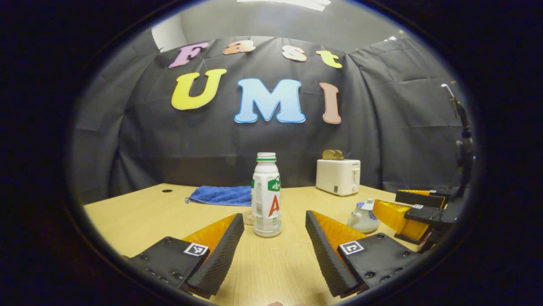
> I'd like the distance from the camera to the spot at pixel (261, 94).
633 mm
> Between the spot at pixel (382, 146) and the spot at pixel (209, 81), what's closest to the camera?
the spot at pixel (209, 81)
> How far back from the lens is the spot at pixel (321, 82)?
696 mm
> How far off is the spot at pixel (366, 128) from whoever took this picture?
774 mm
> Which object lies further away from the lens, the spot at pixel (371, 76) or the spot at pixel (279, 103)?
the spot at pixel (371, 76)
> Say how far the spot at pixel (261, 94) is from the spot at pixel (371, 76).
1045 mm
